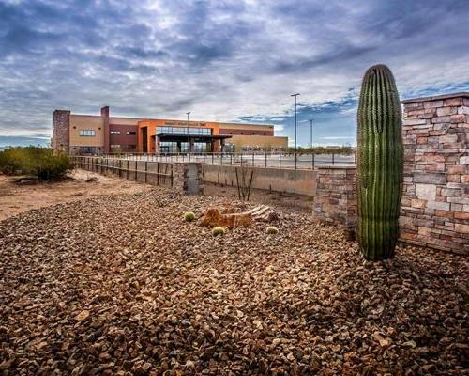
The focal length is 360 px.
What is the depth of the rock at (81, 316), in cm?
410.2
